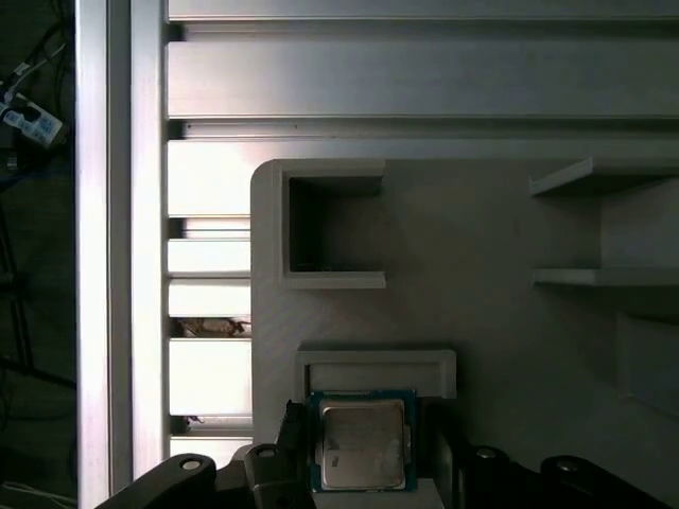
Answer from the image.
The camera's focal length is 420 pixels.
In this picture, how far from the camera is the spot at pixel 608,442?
Approximately 16.1 centimetres
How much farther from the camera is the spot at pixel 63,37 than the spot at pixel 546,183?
Approximately 84.5 centimetres
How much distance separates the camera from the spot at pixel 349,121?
Approximately 16.8 centimetres
